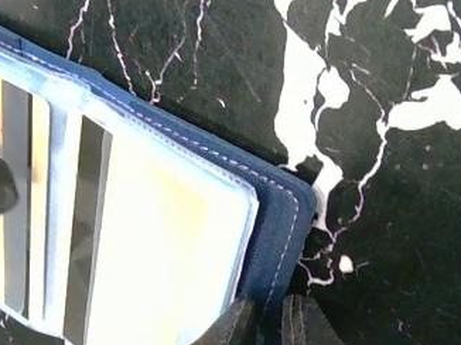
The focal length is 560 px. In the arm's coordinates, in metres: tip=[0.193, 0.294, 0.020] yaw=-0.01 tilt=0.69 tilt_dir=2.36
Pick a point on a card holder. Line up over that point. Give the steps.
Card holder: pixel (101, 209)
Spot straight below the gripper: (269, 305)
Offset right in the image ≈ -0.053 m
Offset up in the image ≈ 0.018 m
Image right, in the arm's axes = (cos(yaw), sin(yaw)) = (cos(-0.01), sin(-0.01)) = (1.000, -0.010)
Image up, in the arm's axes = (-sin(yaw), cos(yaw)) = (0.010, 1.000)
Move = offset right × image right + offset up × image up = -0.053 × (1.000, -0.010) + 0.018 × (0.010, 1.000) = (-0.053, 0.019) m
Target = tip + move = (0.193, 0.294) + (-0.053, 0.019) = (0.140, 0.313) m
Distance to move = √((-0.053)² + 0.019²) = 0.056 m
Lined up to begin with (within 0.02 m)? 0.056 ≥ 0.02, so no
